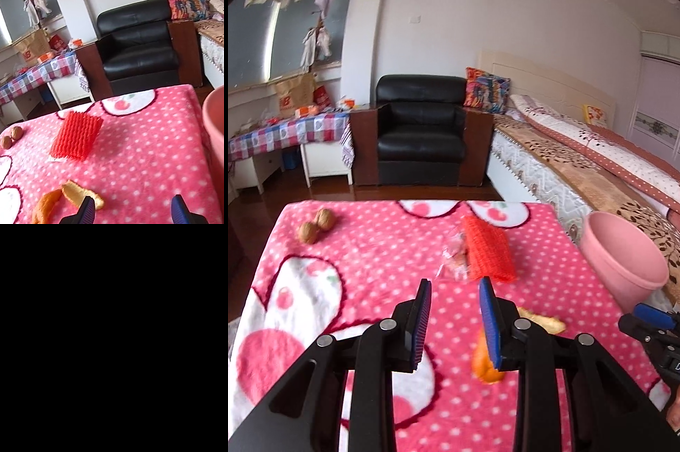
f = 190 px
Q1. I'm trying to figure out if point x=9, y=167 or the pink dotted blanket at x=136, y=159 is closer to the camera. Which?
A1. The pink dotted blanket at x=136, y=159 sits closer.

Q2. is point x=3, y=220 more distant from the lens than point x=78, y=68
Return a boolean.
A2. False

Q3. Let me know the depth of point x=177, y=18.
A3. Roughly 142.9 centimetres.

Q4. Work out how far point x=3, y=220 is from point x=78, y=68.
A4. About 134.5 centimetres, straight-line.

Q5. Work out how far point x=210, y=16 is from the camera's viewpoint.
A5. Looks like 139.7 centimetres.

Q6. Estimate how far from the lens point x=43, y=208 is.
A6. I'd estimate 20.4 centimetres.

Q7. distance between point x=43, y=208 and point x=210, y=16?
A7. About 185.6 centimetres apart.

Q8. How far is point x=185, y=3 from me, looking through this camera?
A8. Close to 137.3 centimetres.

